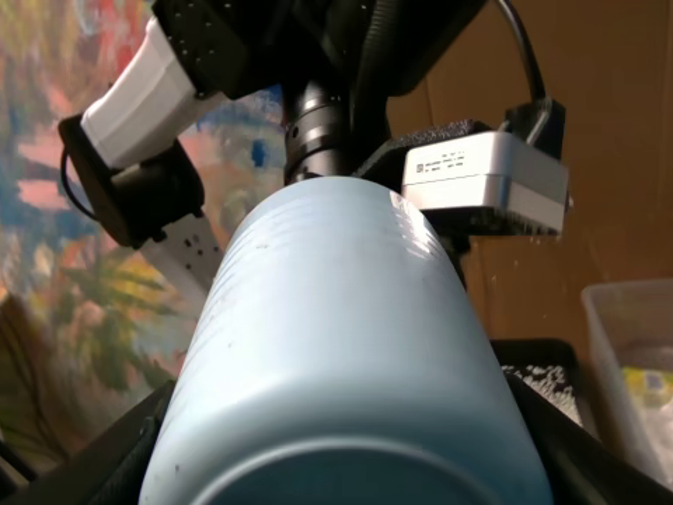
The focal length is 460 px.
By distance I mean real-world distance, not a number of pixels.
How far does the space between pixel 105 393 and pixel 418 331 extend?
5.515ft

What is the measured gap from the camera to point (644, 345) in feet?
1.975

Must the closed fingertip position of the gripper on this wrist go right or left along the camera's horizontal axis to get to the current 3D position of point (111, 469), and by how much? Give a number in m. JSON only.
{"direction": "left", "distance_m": 0.029}

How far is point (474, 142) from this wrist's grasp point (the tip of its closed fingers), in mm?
98

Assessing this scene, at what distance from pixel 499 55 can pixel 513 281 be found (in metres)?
0.393

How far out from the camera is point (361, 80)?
0.204 m

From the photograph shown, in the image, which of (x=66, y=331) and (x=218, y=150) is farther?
(x=66, y=331)

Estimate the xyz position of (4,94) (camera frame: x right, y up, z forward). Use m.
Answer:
(-0.762, 0.362, 1.018)

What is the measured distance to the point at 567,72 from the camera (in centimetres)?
77.1

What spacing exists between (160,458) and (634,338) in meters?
0.684

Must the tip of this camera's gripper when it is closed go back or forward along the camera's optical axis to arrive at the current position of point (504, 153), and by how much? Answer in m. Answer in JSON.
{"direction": "forward", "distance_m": 0.043}

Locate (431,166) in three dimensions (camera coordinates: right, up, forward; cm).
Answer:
(3.3, 3.0, 15.9)

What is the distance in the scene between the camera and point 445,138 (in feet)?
0.522

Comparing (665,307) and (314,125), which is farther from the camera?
(665,307)

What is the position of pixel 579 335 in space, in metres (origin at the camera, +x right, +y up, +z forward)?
(0.350, -0.120, 0.659)

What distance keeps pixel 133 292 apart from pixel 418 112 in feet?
2.942

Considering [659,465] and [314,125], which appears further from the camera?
[659,465]

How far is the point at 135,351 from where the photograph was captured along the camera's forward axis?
4.480 ft

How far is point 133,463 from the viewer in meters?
0.068

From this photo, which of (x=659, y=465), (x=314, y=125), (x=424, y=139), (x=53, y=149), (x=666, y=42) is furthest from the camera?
(x=53, y=149)

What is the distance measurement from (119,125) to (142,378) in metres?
1.261

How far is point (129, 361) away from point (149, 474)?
58.74 inches

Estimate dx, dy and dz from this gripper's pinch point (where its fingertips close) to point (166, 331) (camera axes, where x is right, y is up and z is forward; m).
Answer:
(-0.491, -0.194, 1.209)

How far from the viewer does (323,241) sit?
8.7 centimetres

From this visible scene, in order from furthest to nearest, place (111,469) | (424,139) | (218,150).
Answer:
(218,150), (424,139), (111,469)

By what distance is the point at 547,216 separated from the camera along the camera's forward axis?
147 mm

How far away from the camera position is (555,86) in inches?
30.92
